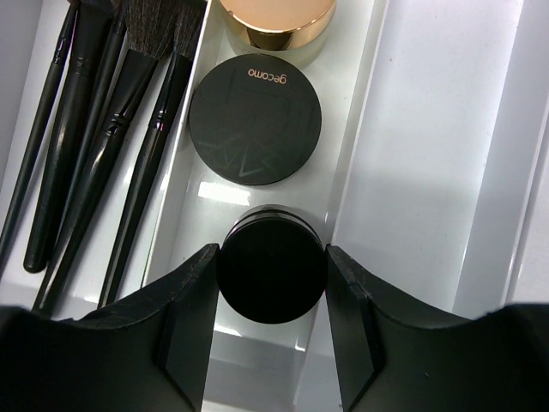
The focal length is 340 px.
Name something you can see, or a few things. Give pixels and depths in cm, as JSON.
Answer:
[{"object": "small round black compact", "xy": [271, 287], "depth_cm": 13.7}, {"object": "gold-lidded jar", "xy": [274, 21], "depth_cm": 14.0}, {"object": "larger black compact", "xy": [256, 118], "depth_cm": 15.7}]

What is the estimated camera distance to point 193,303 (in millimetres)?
100

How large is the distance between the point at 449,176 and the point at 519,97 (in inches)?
2.00

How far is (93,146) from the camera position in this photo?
0.577ft

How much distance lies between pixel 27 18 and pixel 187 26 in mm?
86

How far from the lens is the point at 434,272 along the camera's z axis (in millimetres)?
185

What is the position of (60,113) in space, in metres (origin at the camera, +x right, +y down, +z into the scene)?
(-0.109, -0.047, 0.173)

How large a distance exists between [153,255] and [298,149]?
0.281ft

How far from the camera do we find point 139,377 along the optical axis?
0.207 feet

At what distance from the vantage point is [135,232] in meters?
0.181

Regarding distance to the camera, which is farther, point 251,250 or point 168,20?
point 168,20

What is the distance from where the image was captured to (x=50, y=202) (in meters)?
0.175

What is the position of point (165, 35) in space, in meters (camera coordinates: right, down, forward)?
(-0.054, -0.086, 0.171)

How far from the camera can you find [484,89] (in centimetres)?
18.4

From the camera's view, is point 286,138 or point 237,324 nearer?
point 286,138

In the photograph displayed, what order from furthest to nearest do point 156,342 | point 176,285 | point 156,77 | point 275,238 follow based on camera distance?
point 156,77 > point 275,238 > point 176,285 > point 156,342

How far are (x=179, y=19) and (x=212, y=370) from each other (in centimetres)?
18.1

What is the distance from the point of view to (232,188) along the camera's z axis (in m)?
0.184
